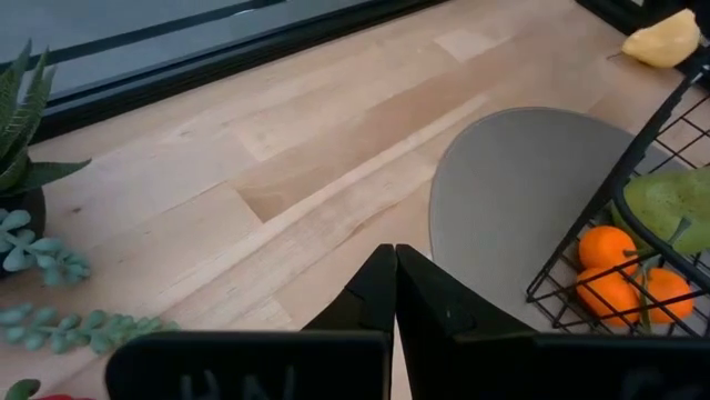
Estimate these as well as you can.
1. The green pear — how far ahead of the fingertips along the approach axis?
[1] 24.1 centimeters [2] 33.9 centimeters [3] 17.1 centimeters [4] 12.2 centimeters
[3]
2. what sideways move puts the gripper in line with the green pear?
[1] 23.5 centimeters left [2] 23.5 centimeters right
[2]
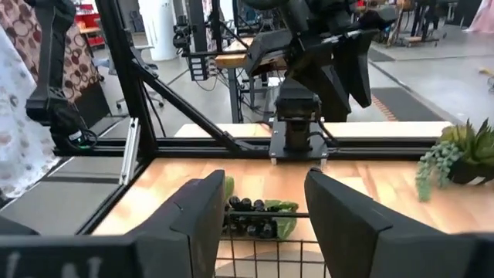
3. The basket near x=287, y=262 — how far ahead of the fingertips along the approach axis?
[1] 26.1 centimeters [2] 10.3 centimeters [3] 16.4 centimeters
[3]
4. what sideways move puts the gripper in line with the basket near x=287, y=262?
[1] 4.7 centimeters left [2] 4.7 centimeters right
[2]
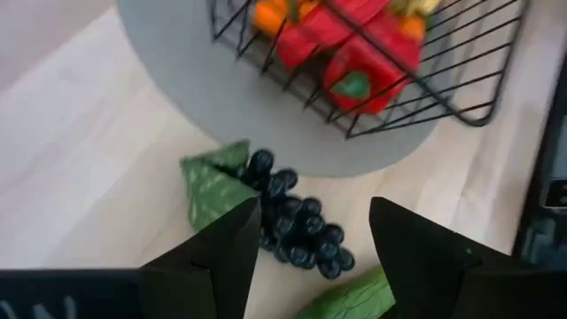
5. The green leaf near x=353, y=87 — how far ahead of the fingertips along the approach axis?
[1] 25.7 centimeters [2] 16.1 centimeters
[2]
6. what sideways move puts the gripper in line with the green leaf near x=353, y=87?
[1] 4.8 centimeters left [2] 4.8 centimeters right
[2]
